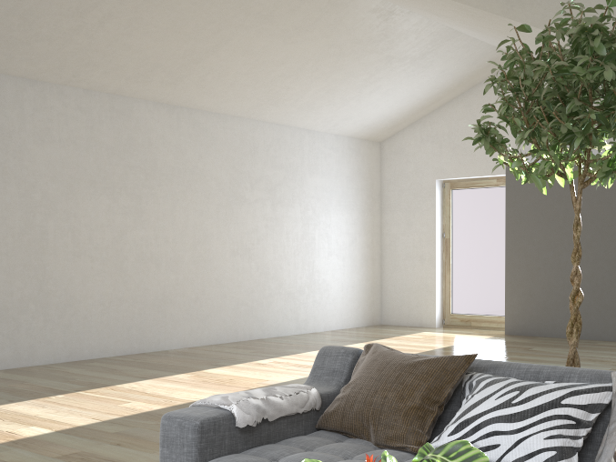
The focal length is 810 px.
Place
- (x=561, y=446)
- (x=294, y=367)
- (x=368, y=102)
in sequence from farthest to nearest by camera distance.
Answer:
(x=368, y=102), (x=294, y=367), (x=561, y=446)

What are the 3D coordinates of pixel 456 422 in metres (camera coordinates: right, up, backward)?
(0.48, -0.61, -2.53)

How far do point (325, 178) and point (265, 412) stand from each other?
8.67 meters

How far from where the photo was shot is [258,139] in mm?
10388

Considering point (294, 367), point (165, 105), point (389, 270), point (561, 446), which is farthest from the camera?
point (389, 270)

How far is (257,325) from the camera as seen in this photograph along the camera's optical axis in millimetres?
10286

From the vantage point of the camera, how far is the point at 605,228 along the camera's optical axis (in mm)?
9663

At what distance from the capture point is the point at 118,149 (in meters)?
8.81

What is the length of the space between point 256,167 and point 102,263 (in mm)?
2553

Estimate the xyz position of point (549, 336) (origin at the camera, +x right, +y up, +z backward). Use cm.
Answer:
(309, -135, -1010)

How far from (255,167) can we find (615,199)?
445cm

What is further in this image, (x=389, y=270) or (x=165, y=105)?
(x=389, y=270)

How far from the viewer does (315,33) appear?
28.7 ft

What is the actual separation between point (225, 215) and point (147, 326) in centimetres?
172

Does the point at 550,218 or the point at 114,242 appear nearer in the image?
the point at 114,242

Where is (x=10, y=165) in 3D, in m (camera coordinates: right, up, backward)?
(-2.80, 0.60, -7.90)

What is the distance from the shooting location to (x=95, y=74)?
833cm

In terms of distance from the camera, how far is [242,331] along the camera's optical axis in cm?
1008

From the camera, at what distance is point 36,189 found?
8093mm

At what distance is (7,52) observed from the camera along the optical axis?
7589 millimetres

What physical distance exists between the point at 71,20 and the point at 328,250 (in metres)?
5.06

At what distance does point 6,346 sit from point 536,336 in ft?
20.6

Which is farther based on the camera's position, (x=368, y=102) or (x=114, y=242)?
(x=368, y=102)
